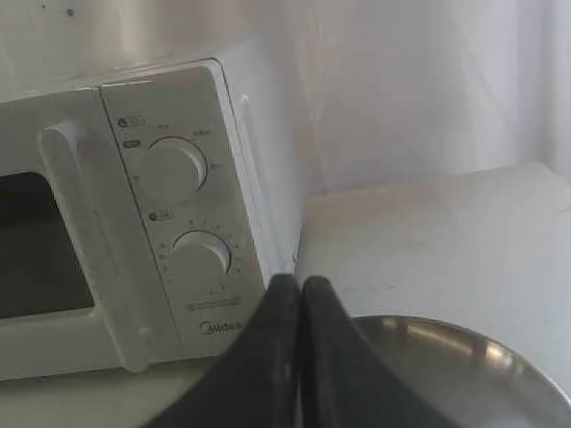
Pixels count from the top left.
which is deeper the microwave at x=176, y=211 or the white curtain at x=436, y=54 the white curtain
